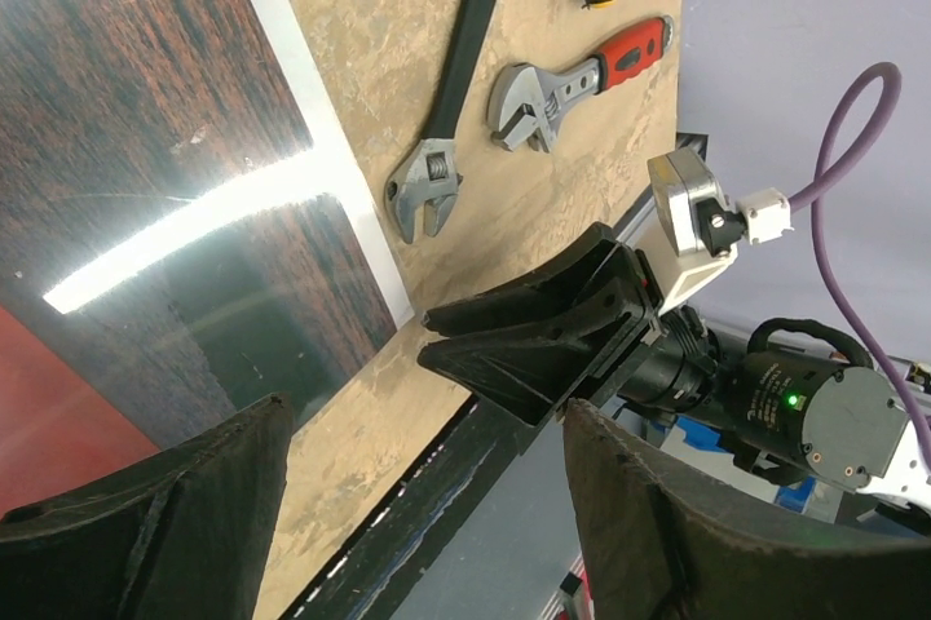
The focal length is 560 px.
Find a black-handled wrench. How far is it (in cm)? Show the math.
Position in the image: (424, 181)
Endpoints: (403, 236), (486, 33)
Size in the image = sqrt((486 - 403)^2 + (236 - 33)^2) = 219 px
Actual size: about 12.5 cm
Depth = focal length * actual size / size in the image = 560 * 12.5 / 219 = 32.0 cm
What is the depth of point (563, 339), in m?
0.28
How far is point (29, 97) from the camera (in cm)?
17.5
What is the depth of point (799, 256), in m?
0.68
